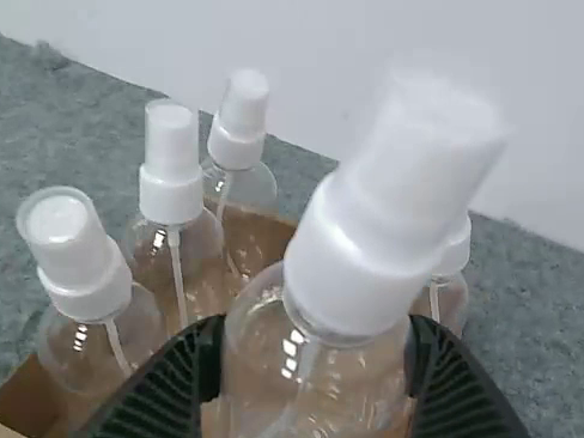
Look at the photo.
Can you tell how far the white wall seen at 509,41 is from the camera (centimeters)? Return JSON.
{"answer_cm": 34}
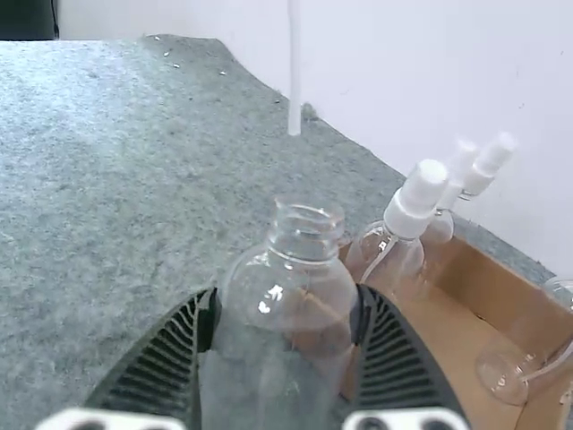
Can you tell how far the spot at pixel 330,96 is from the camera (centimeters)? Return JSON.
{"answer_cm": 54}
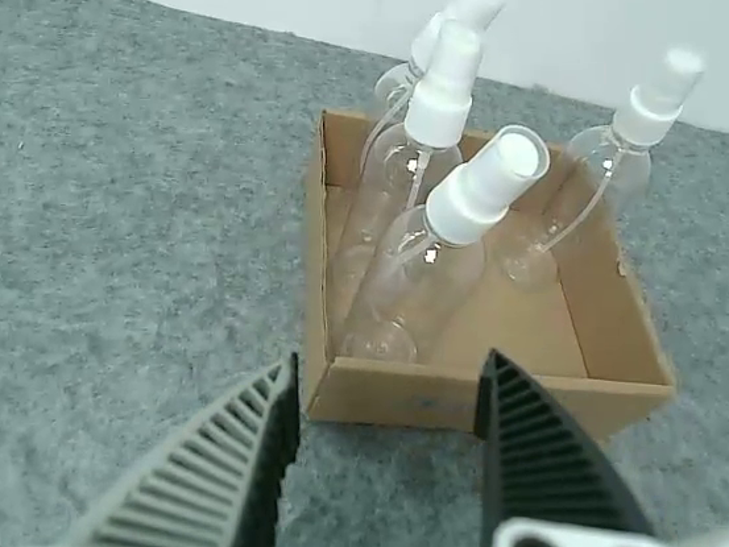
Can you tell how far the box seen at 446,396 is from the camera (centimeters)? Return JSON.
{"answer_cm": 27}
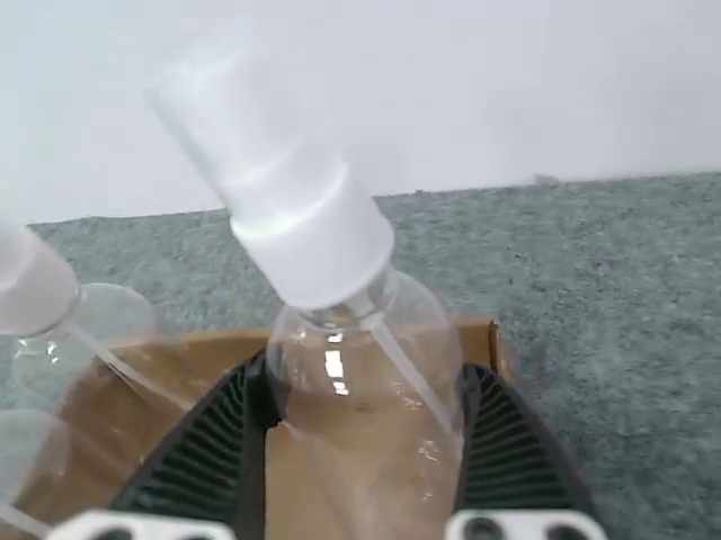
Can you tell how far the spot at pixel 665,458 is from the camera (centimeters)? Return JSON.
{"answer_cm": 17}
